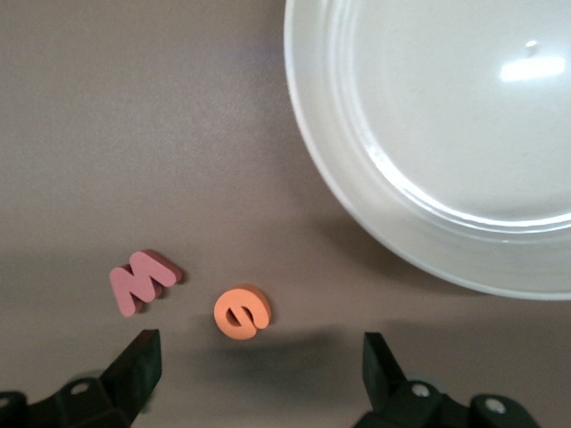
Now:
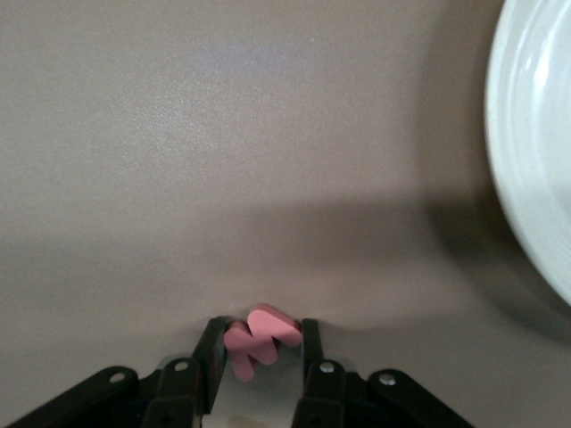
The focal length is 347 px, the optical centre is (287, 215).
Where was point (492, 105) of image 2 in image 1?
[288, 53]
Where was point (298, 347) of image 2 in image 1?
[168, 283]
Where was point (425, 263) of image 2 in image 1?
[272, 206]
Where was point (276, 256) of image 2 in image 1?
[146, 200]
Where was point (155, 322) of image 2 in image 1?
[49, 261]
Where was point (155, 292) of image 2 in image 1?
[48, 234]
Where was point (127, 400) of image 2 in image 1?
on the gripper
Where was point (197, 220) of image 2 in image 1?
[81, 169]
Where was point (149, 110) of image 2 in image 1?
[38, 73]
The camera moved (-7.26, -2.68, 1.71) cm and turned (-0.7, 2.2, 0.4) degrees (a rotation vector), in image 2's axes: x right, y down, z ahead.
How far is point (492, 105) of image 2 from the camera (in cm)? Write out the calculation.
In image 1: (288, 53)
Lens distortion: small
Corrected for the turn = (288, 53) rotated by (0.7, -2.2, -0.4) degrees = (273, 48)
Disparity in x = 273 - 492 = -219 px
Pixels from centre = 273 - 287 = -14 px
Depth = (focal length * move right - pixels from centre * move ahead) / disparity = (347 * (-7.26) - (-14) * 1.71) / (-219) = (-2519.22 - (-23.94)) / (-219) = -2495.28 / (-219) = 11.4 cm
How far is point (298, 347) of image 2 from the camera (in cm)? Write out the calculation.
In image 1: (168, 283)
Lens distortion: small
Corrected for the turn = (168, 283) rotated by (0.7, -2.2, -0.4) degrees = (154, 280)
Disparity in x = 154 - 298 = -144 px
Pixels from centre = 154 - 287 = -133 px
Depth = (focal length * move right - pixels from centre * move ahead) / disparity = (347 * (-7.26) - (-133) * 1.71) / (-144) = (-2519.22 - (-227.43)) / (-144) = -2291.79 / (-144) = 15.9 cm
